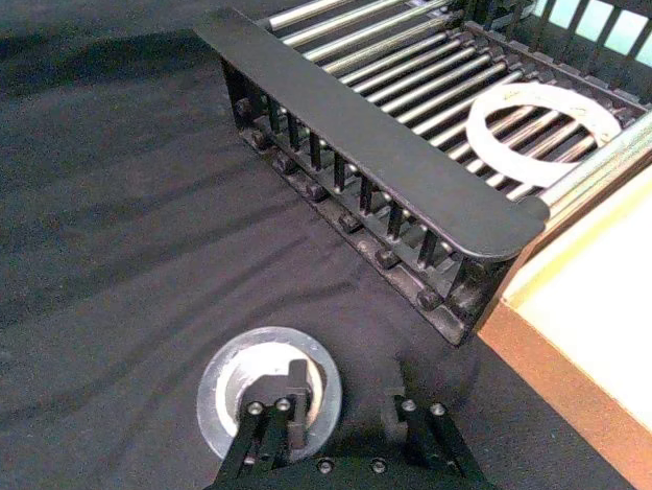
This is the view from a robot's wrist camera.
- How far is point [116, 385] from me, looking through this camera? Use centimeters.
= 19.6
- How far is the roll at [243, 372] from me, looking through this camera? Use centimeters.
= 19.0
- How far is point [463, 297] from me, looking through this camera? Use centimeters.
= 18.0
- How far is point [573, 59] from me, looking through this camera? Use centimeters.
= 31.8
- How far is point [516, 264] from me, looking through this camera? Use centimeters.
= 15.5
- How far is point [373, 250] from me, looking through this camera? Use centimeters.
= 23.3
